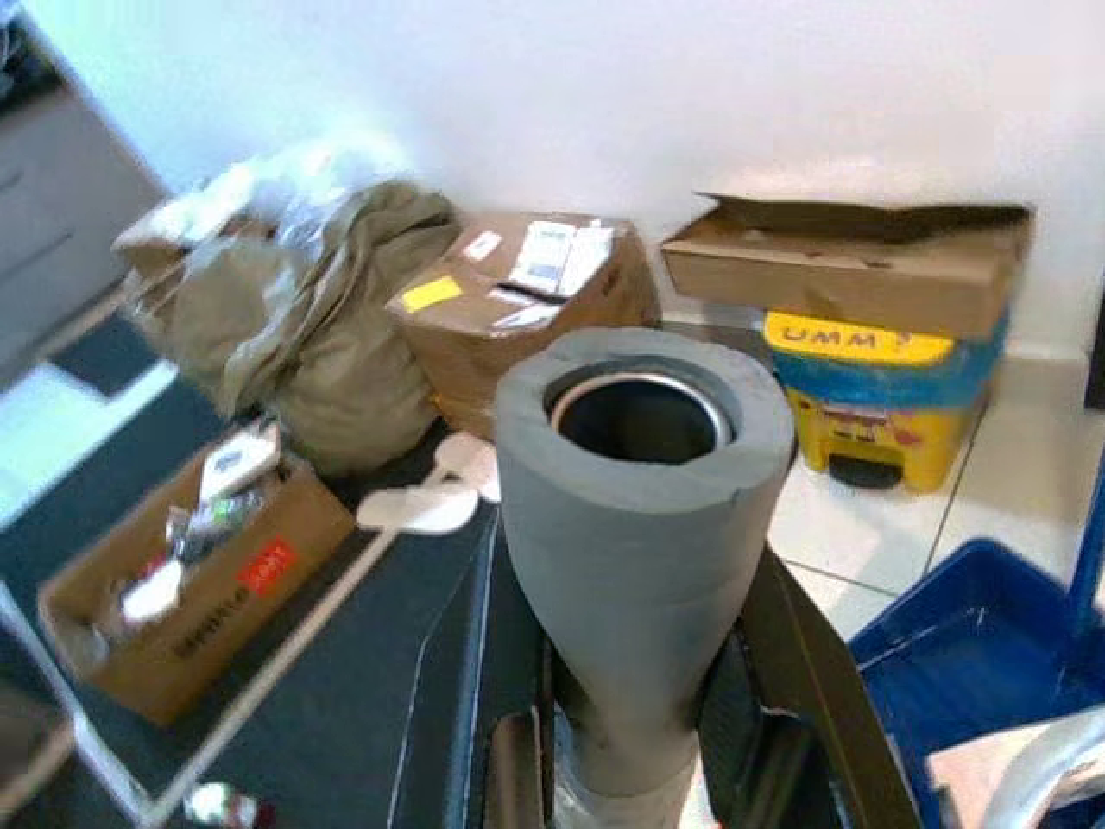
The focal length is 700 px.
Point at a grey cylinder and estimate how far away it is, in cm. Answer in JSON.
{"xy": [643, 441], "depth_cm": 7.4}
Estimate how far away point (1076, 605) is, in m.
0.69
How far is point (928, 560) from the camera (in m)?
0.90
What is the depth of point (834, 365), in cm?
86.5
